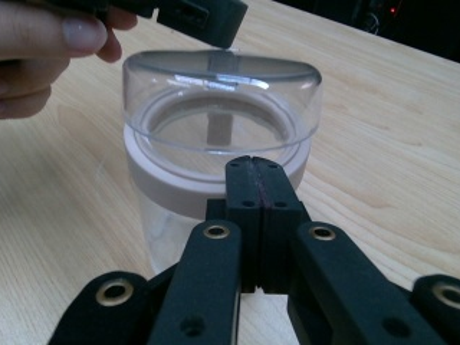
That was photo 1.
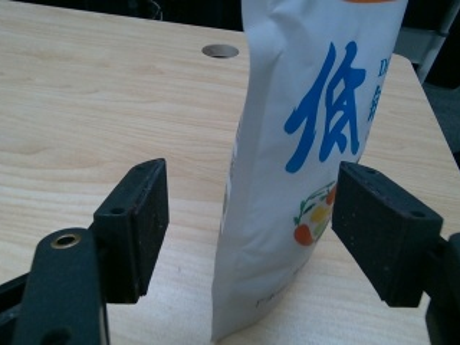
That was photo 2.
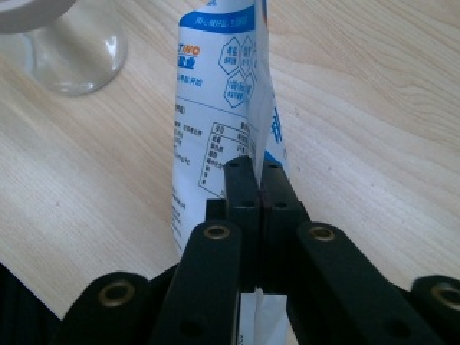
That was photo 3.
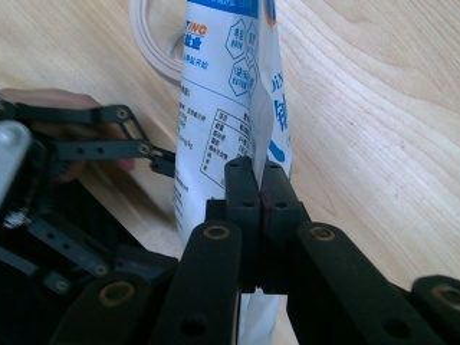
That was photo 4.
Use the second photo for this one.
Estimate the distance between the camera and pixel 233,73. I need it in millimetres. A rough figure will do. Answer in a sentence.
The camera is separated from pixel 233,73 by 362 mm.

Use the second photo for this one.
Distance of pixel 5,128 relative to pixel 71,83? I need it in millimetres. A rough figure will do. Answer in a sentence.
The Euclidean distance from pixel 71,83 to pixel 5,128 measures 89 mm.

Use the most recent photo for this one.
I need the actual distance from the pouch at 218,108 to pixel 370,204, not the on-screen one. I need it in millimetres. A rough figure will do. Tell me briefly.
Straight-line distance, the pouch at 218,108 to pixel 370,204: 185 mm.

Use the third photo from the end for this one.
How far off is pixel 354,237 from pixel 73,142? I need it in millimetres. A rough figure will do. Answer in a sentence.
The direct distance between pixel 73,142 and pixel 354,237 works out to 236 mm.

